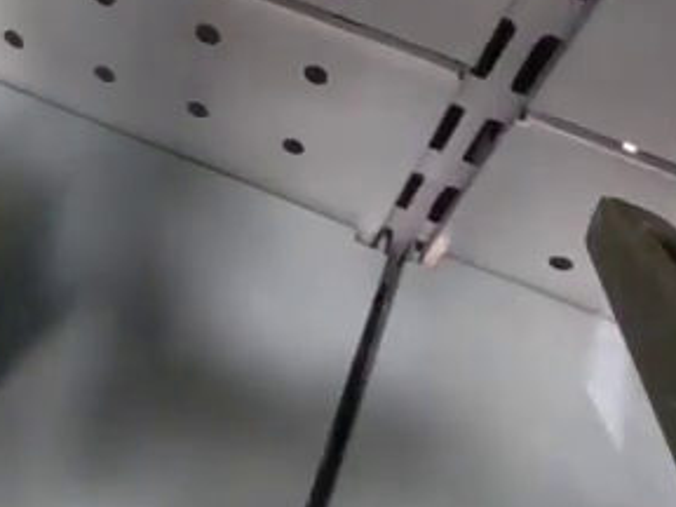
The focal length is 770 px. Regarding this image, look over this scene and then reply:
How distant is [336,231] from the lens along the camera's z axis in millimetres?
191

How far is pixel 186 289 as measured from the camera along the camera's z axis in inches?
6.83

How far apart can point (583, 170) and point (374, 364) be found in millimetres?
61

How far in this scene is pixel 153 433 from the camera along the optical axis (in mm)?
155

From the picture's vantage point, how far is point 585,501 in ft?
0.552

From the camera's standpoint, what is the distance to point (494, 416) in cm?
17.4

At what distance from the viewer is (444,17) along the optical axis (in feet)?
0.469

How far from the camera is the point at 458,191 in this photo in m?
0.182

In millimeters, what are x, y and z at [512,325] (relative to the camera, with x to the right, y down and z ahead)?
(41, 17, 189)

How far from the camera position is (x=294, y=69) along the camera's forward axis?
162 mm

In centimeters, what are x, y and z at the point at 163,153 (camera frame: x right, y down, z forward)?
(-4.5, -2.6, 19.3)

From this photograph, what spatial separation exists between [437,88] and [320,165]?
0.037 m

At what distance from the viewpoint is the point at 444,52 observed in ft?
0.491

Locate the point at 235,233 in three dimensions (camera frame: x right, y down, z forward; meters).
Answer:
(-0.025, -0.005, 0.184)

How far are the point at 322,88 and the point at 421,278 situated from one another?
5.4cm

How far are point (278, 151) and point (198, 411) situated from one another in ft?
0.210

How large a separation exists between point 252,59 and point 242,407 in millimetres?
74

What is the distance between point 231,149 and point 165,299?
4.1 centimetres
